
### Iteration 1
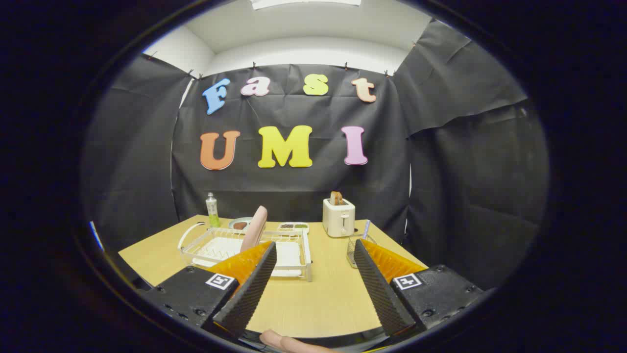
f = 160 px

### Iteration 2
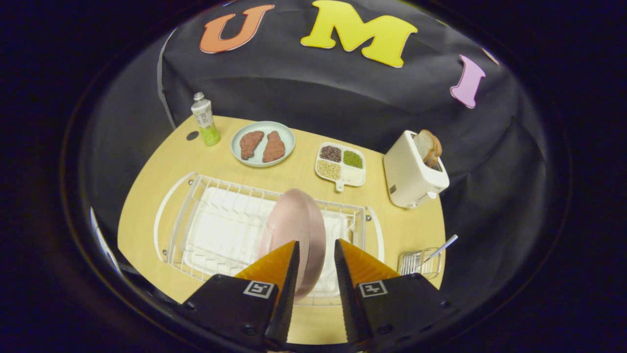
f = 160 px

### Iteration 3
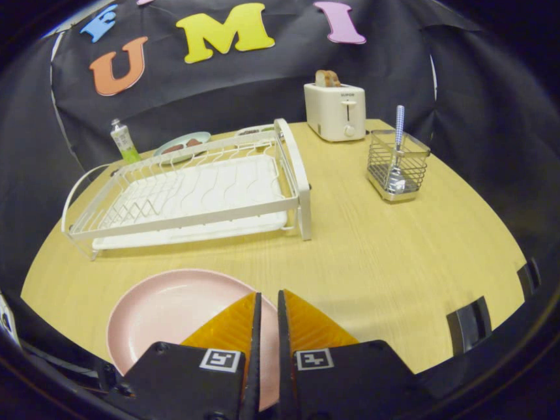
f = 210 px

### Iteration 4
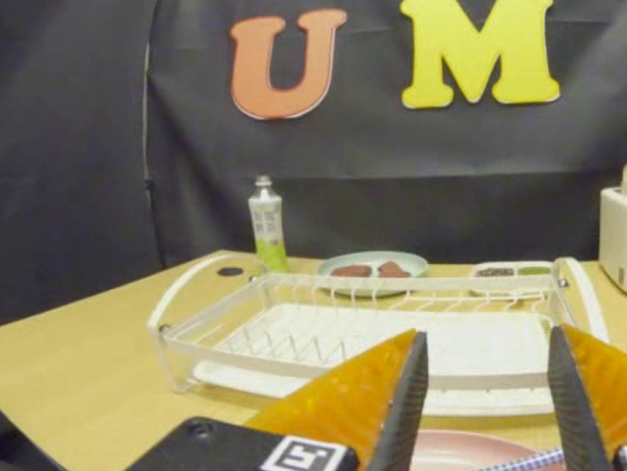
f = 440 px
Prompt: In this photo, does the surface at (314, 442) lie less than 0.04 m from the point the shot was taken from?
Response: no

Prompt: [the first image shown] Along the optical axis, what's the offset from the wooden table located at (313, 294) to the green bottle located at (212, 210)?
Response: approx. 0.401 m

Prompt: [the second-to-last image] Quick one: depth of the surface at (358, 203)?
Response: approx. 0.317 m

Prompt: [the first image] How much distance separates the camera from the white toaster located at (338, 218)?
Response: approx. 0.655 m

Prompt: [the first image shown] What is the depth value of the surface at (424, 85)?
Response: approx. 0.620 m

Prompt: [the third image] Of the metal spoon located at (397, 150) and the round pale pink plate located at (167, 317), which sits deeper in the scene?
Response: the metal spoon

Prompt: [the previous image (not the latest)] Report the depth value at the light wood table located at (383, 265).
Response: approx. 0.219 m

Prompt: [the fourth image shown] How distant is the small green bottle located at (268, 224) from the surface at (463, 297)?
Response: approx. 0.375 m

